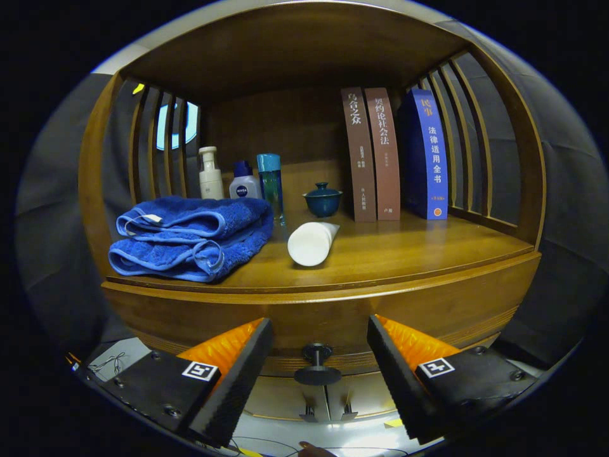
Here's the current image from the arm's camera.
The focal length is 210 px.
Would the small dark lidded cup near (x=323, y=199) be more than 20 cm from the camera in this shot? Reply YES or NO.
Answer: YES.
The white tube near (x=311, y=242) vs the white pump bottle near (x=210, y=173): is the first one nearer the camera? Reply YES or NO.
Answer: YES.
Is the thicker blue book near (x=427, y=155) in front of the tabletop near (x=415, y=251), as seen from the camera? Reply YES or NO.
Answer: NO.
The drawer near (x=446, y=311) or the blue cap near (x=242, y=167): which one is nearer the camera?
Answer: drawer
